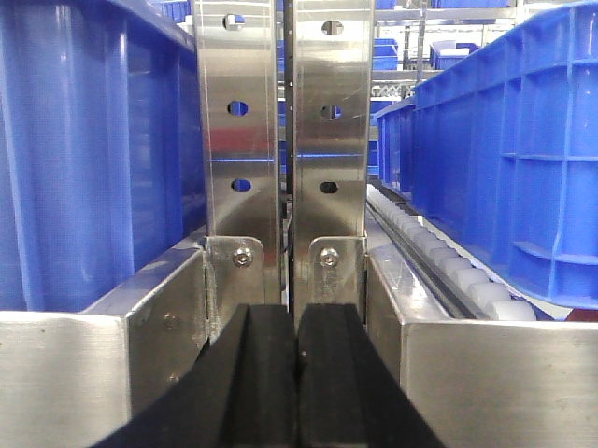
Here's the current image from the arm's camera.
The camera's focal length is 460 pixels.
Looking at the surface at (247,35) and the surface at (483,96), what sits nearer the lens is the surface at (247,35).
Looking at the surface at (359,219) and the surface at (561,15), what sits nearer the lens is the surface at (561,15).
Looking at the surface at (70,421) and the surface at (597,266), what sits nearer the lens is the surface at (70,421).
